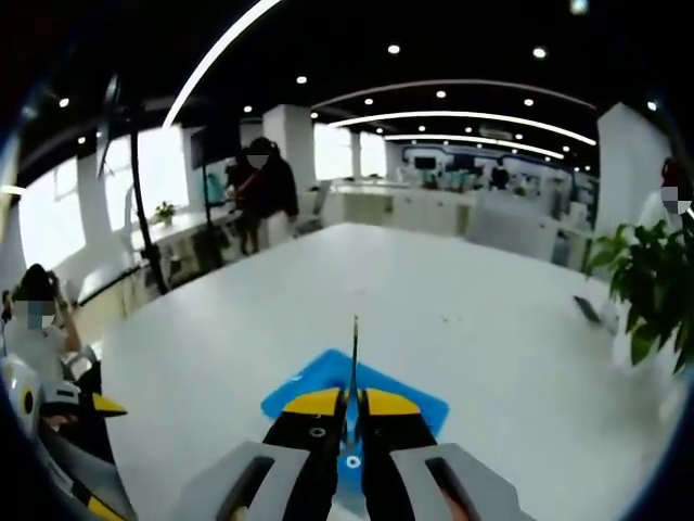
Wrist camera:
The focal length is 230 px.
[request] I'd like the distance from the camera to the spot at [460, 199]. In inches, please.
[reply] That's 90.6 inches.
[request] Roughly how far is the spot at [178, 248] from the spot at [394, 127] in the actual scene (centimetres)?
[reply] approx 532.8 centimetres
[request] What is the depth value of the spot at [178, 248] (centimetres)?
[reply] It's about 225.5 centimetres away.
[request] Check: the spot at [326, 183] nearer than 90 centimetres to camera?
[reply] no
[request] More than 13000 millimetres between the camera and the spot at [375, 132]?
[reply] no
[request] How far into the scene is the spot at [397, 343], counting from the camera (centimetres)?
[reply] It's roughly 37.0 centimetres from the lens.
